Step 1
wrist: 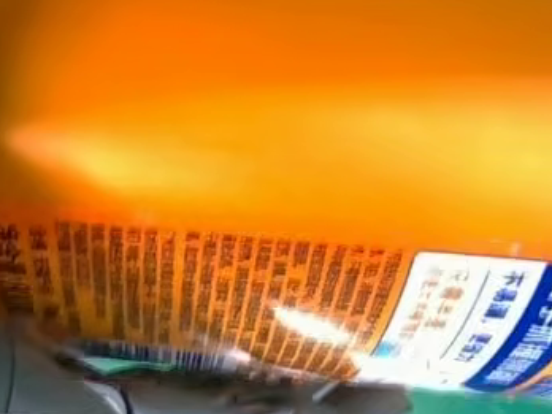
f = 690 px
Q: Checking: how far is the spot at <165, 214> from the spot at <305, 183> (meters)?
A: 0.019 m
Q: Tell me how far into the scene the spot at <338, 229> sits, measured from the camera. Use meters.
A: 0.099 m
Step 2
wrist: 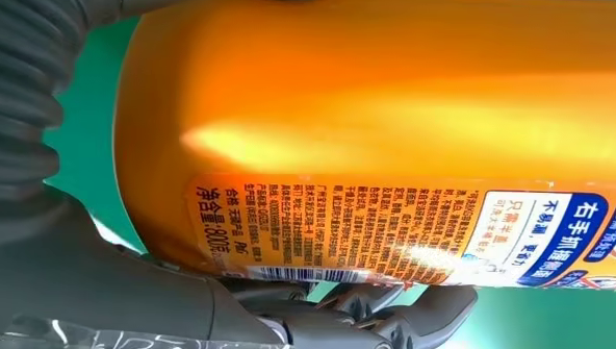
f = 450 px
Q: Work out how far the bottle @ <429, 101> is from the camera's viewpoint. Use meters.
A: 0.086 m
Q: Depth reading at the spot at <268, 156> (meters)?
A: 0.087 m
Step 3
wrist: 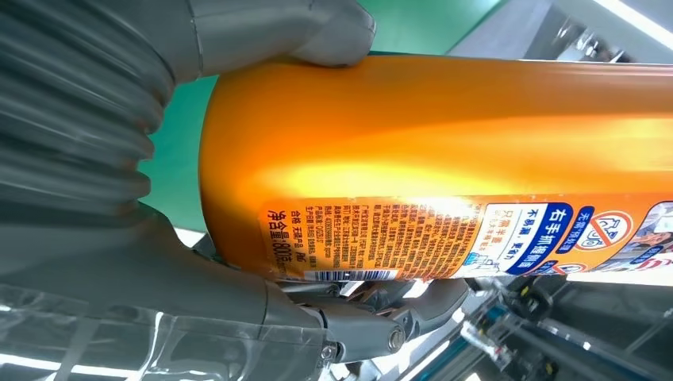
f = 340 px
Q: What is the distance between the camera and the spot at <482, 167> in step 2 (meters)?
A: 0.088 m
